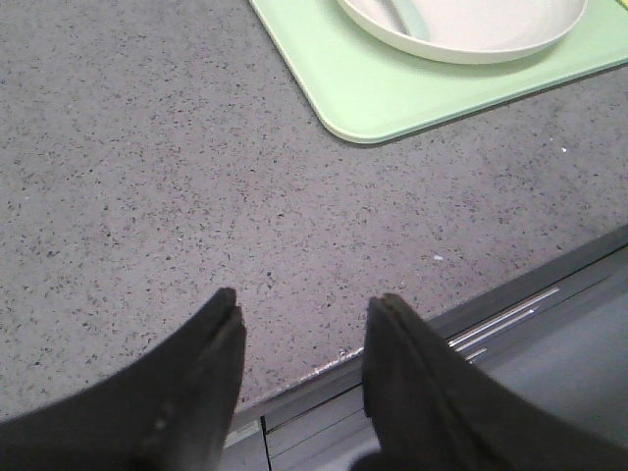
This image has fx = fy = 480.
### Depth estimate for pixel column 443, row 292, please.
28.2 centimetres.

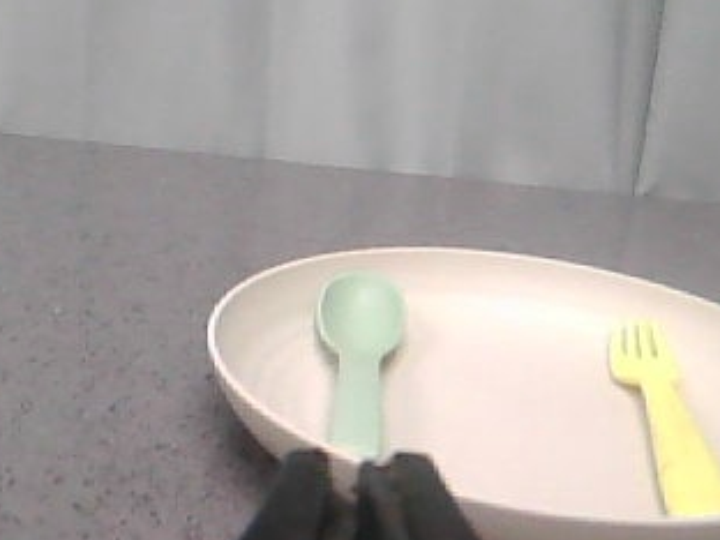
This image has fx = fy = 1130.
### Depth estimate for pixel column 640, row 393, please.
43.2 centimetres.

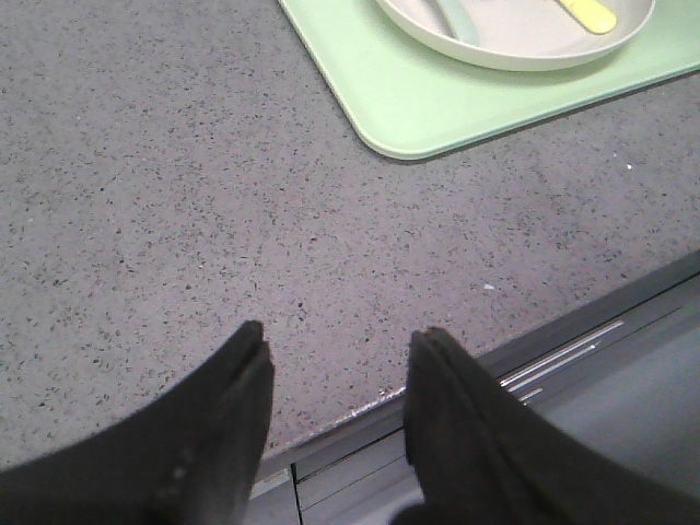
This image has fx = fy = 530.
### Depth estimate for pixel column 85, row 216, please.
30.4 centimetres.

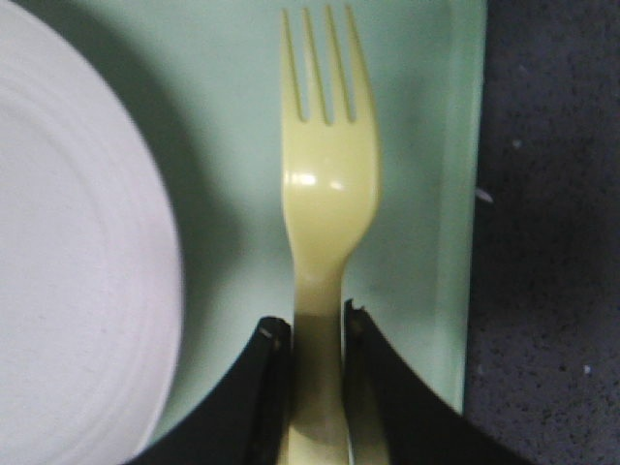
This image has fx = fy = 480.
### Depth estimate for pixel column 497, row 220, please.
18.1 centimetres.

